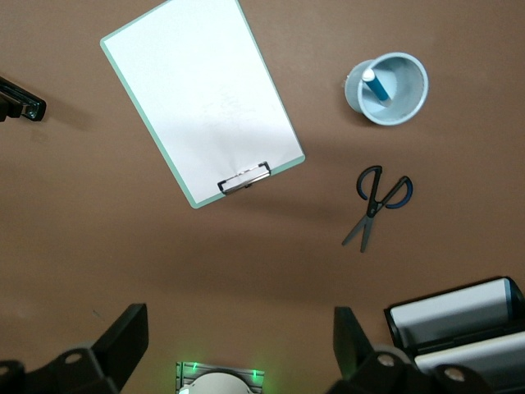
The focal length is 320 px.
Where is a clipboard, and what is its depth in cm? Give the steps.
Position in the image: (186, 61)
Endpoints: (143, 121), (266, 68)
Apparent size = sqrt((266 - 143)^2 + (121 - 68)^2) = 134 px
Actual size ≈ 22.1 cm
Depth = focal length * actual size / apparent size = 320 * 22.1 / 134 = 52.8 cm
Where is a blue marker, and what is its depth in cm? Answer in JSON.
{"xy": [369, 77], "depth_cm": 38.8}
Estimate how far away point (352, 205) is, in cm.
56.4
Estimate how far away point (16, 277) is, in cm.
64.3
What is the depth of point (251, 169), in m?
0.545
